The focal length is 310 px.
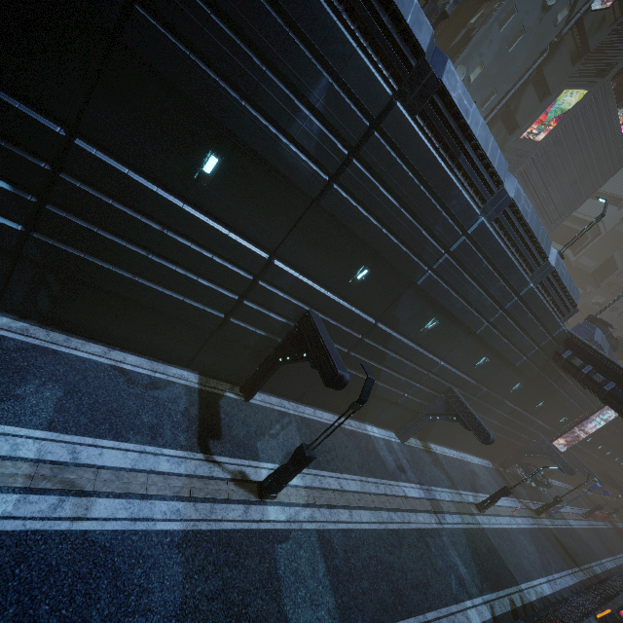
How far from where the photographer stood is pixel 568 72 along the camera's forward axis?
24.4 metres

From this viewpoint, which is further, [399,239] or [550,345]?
[550,345]

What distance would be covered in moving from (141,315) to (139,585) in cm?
738

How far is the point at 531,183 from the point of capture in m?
26.0

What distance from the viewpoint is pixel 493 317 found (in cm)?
1652

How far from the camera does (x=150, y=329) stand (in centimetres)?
1120

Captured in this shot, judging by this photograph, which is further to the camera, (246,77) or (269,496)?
(269,496)

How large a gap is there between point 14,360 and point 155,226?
5342 mm

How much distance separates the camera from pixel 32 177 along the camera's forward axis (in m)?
7.60

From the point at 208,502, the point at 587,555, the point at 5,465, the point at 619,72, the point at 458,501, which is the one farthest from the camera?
the point at 619,72

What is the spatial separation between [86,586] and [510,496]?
30.9 meters

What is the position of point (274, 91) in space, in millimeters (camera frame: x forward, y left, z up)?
(7996, 937, 5635)

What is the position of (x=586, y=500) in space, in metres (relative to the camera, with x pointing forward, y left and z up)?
(46.12, -40.72, -28.04)

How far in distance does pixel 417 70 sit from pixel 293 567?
1516 centimetres

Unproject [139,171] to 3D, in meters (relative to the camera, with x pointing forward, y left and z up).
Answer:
(8.52, 4.70, 3.82)

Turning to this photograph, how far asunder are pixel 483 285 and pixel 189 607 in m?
15.5

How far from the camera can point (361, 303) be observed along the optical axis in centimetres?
1341

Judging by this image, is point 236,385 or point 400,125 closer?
point 400,125

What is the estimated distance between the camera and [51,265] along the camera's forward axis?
8.84 m

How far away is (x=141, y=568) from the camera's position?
279 inches

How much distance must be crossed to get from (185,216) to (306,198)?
3.74 metres

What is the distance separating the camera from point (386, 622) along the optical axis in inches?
397

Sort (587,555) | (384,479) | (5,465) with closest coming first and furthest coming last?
1. (5,465)
2. (384,479)
3. (587,555)
